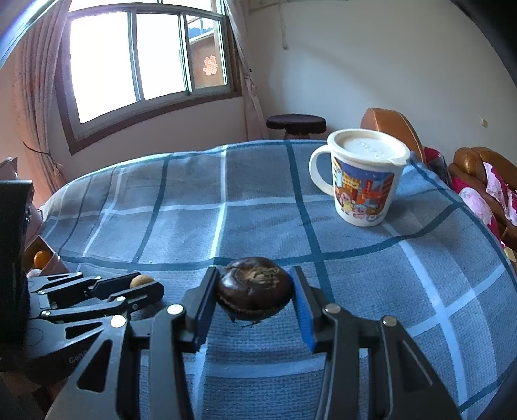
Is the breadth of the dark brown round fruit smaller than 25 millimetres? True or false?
false
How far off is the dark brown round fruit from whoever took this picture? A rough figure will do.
94 millimetres
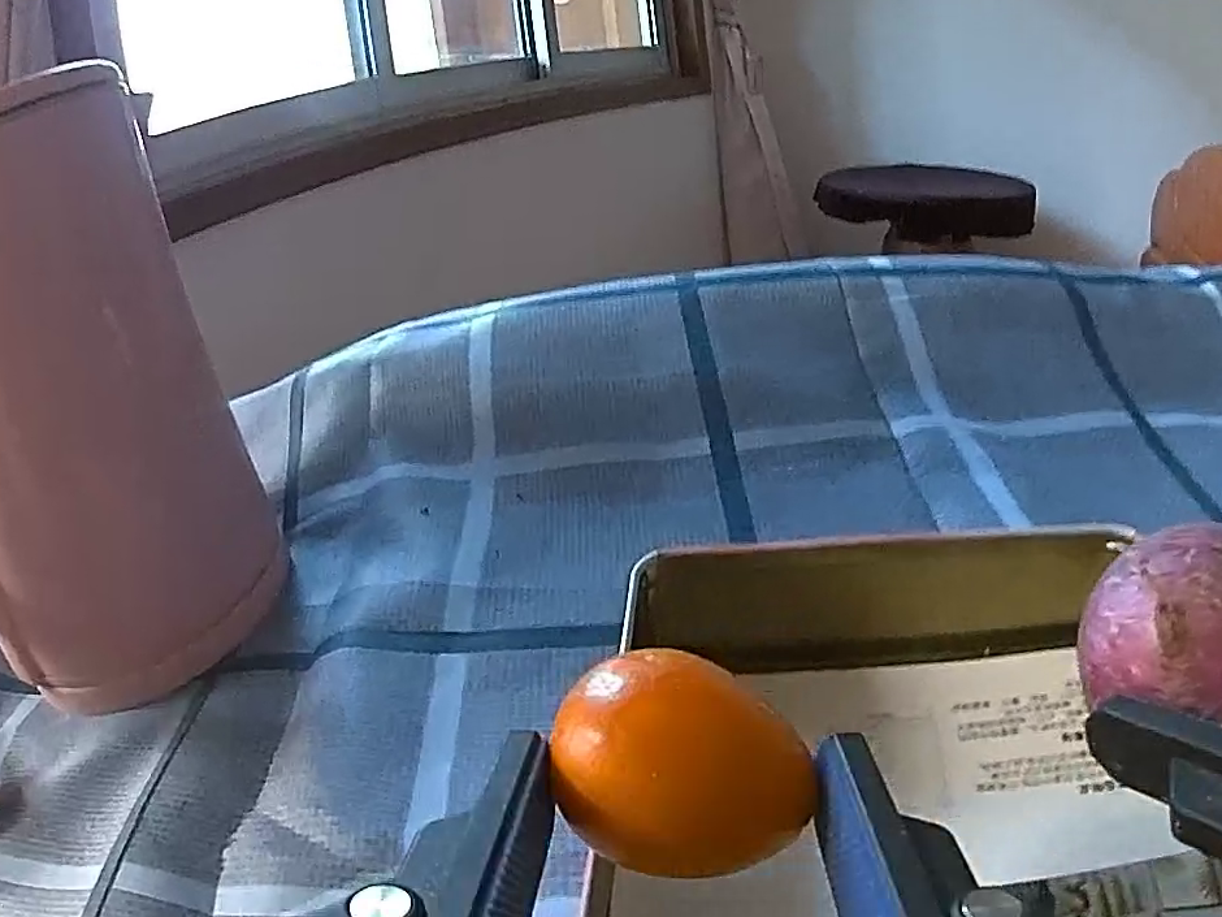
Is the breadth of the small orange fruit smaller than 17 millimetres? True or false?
false
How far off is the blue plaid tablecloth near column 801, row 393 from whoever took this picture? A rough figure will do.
354 millimetres
